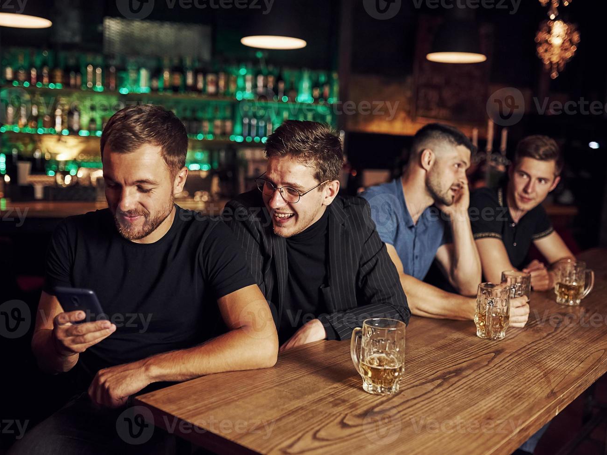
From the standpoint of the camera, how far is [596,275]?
9.48 ft

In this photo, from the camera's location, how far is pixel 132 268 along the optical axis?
5.68ft

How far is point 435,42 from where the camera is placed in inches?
180

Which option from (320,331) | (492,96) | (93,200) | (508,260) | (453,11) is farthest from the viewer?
(492,96)

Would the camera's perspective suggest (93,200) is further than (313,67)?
No

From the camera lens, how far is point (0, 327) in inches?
100

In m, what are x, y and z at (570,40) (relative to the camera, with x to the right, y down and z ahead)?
(2.57, -1.81, 5.89)

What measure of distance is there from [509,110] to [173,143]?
22.2 ft

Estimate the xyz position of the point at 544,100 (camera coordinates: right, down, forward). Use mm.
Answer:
(3075, -1624, 7788)

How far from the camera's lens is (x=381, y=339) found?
4.48 ft

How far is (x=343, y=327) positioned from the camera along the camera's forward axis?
5.68 feet

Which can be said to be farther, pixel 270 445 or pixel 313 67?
pixel 313 67

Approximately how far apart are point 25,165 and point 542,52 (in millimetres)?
4872

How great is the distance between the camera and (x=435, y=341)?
174 cm

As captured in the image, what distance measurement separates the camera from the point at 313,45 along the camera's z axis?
6179 millimetres

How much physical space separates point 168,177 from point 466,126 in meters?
6.18

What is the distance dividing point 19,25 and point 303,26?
6.08 ft

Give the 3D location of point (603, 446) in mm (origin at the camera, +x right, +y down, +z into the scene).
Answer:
(1435, 1049, 2925)

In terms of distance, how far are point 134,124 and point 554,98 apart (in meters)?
7.43

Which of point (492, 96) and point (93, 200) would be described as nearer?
point (93, 200)

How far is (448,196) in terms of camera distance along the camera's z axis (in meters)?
2.55

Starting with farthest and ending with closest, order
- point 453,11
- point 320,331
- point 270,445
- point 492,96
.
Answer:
point 492,96 > point 453,11 > point 320,331 > point 270,445

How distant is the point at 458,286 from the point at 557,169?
0.94 metres
